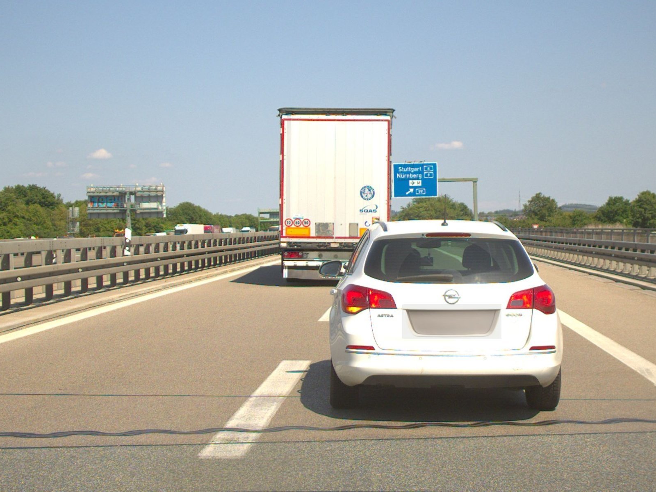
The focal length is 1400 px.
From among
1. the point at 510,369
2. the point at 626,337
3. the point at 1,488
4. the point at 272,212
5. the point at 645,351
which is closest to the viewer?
the point at 1,488

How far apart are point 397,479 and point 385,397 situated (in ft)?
4.45

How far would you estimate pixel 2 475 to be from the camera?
8.12 meters

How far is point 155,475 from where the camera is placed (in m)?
8.27

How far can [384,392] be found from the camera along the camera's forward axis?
9452mm

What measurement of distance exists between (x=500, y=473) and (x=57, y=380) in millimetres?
5753

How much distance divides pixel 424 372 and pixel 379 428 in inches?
31.0

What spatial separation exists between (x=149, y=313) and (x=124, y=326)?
9.00 feet

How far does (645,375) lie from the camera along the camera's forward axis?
532 inches

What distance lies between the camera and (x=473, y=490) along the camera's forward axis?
777 centimetres

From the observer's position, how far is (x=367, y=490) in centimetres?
783

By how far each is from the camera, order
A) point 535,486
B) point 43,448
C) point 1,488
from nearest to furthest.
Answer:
point 1,488
point 535,486
point 43,448

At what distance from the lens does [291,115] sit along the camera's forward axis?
3100cm

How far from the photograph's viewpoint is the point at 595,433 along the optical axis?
32.4ft

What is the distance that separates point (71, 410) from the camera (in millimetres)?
11005

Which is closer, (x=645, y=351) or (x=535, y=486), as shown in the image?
(x=535, y=486)

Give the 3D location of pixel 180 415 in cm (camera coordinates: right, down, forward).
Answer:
(-112, 127, 1062)

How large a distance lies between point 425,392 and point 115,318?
12.3m

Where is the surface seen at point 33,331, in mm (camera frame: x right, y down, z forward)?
(-3879, 1123, 18533)

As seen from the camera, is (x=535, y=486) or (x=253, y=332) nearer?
(x=535, y=486)

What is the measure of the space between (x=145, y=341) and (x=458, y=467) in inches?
360

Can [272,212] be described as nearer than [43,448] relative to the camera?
No

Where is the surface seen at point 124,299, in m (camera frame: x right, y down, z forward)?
(-3.67, 0.96, 25.37)
